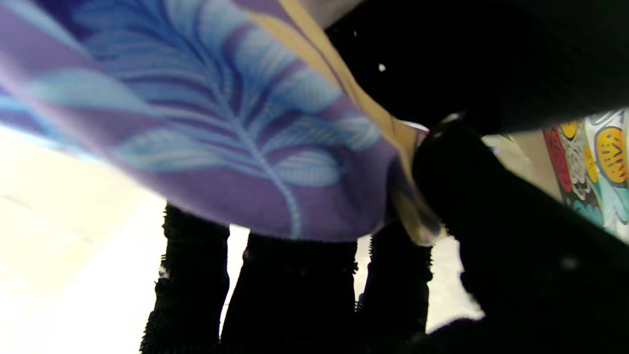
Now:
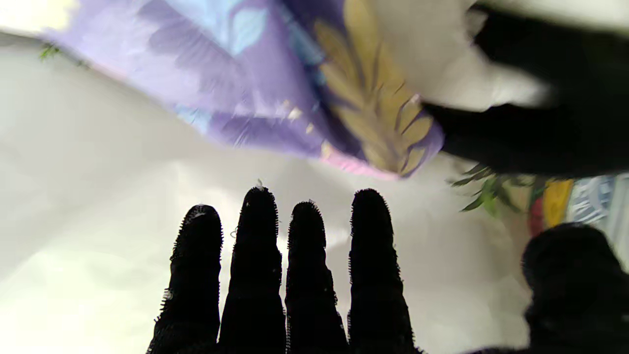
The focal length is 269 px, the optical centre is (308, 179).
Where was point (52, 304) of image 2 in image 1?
[108, 322]
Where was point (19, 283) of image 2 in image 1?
[72, 312]
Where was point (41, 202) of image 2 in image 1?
[64, 237]
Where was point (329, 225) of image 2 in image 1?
hidden
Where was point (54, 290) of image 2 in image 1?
[106, 310]
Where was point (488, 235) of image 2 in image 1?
[502, 160]
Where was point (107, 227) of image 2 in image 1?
[133, 244]
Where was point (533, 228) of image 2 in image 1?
[549, 142]
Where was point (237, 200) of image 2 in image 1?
hidden
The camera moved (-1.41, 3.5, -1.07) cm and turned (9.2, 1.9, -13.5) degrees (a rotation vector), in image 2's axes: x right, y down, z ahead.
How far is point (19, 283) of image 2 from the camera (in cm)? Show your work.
Same point in image 1: (72, 312)
Lens distortion: too large to triangulate
Estimated depth ≈ 47.8 cm
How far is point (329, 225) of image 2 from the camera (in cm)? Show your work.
Same point in image 1: hidden, so can't triangulate
Estimated depth ≈ 76.5 cm
